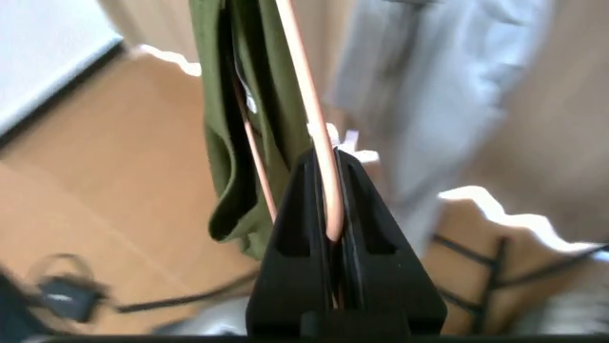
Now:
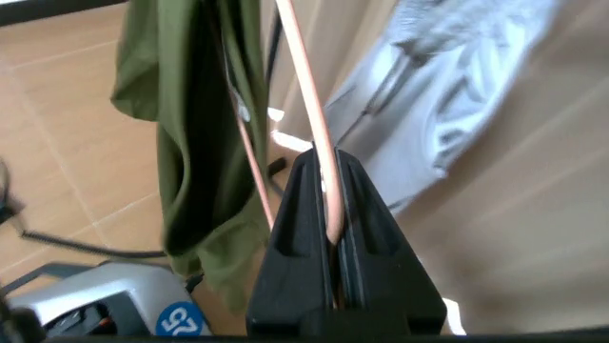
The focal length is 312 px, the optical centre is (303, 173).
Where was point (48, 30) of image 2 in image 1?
[57, 126]
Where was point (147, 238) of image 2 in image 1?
[222, 273]
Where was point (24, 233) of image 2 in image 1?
[121, 310]
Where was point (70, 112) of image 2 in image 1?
[108, 190]
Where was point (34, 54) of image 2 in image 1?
[56, 152]
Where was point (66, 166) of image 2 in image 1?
[126, 238]
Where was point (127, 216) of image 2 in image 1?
[196, 260]
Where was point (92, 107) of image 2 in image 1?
[123, 176]
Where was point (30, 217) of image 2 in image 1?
[118, 294]
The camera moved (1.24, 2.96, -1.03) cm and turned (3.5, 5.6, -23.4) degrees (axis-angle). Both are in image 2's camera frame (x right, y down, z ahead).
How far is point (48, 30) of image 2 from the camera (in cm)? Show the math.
In image 1: (57, 126)
Lens distortion: small
Without the rotation = (57, 126) rotated by (-3.5, -5.6, 23.4) degrees = (48, 36)
Disparity in y = 36 - 30 = 6 px, too small to triangulate
Estimated depth ≈ 136.6 cm
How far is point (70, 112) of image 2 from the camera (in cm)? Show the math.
In image 1: (108, 190)
Lens distortion: small
Without the rotation = (108, 190) rotated by (-3.5, -5.6, 23.4) degrees = (70, 120)
Disparity in y = 120 - 112 = 8 px, too small to triangulate
Estimated depth ≈ 119.5 cm
